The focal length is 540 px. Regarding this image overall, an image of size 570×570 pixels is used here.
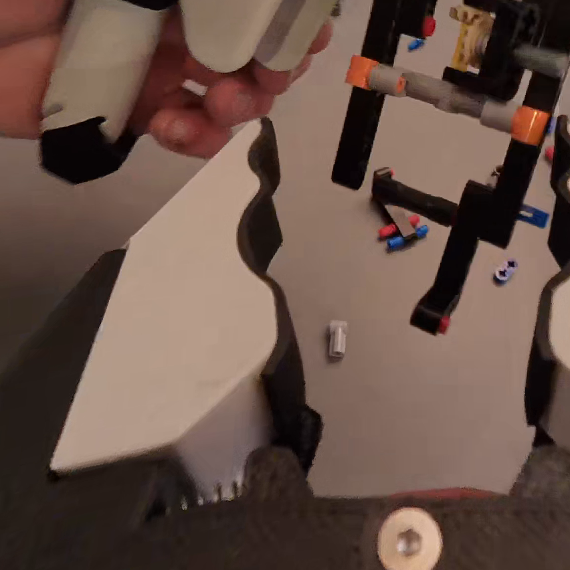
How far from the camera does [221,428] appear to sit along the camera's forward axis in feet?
0.24

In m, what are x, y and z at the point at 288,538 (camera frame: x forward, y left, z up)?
(0.057, -0.002, -0.022)

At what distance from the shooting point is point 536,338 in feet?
0.24

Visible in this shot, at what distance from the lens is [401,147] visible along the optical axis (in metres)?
0.31

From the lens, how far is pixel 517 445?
238 millimetres

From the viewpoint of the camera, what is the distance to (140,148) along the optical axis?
32.6 centimetres

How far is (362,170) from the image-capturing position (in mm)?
153

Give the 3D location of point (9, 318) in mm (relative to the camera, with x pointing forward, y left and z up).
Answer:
(287, 116, -9)

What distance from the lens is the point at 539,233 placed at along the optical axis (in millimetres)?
280

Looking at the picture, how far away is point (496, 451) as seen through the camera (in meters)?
0.24

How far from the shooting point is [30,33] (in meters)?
0.19
